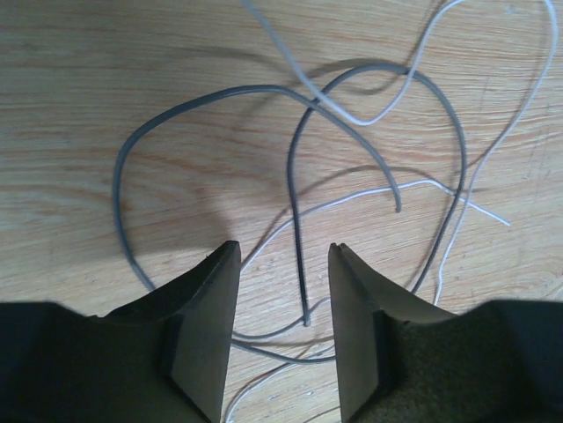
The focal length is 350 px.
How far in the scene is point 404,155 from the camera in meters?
0.177

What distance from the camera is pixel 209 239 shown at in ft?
0.495

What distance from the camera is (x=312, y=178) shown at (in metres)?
0.160

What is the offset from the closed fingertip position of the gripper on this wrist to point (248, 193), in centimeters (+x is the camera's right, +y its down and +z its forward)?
(-0.8, -2.6, 0.0)

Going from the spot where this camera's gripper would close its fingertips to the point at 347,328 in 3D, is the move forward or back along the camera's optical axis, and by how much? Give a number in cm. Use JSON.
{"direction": "back", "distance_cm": 5.5}

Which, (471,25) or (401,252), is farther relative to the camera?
(401,252)

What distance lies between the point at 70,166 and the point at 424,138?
160 millimetres

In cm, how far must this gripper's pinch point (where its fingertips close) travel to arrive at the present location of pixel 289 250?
2.3

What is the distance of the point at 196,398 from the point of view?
0.077 metres

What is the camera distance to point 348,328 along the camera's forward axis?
9.3cm

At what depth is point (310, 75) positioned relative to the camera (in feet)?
0.464

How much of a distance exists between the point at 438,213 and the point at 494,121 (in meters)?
0.060

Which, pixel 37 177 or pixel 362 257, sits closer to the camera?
pixel 37 177

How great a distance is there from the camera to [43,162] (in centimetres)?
11.5

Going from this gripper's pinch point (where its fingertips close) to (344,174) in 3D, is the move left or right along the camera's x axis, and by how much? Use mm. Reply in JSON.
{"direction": "right", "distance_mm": 36}

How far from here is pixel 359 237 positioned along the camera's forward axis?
0.185 meters

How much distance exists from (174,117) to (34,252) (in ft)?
0.233

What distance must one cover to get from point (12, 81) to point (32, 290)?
2.96 inches

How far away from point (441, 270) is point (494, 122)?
3.76 inches

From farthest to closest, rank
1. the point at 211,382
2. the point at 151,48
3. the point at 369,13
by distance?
the point at 369,13 > the point at 151,48 > the point at 211,382

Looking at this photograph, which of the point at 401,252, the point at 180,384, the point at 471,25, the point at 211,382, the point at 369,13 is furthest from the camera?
the point at 401,252

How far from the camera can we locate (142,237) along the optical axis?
0.455 feet

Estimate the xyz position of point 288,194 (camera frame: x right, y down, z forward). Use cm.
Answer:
(0.3, -0.8, 15.7)

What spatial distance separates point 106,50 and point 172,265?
8.5cm

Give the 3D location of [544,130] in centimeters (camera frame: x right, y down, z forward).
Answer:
(16.5, -5.1, 21.4)

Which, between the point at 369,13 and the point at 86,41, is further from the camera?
the point at 369,13

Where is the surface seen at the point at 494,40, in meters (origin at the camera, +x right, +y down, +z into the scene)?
(0.107, -0.086, 0.172)
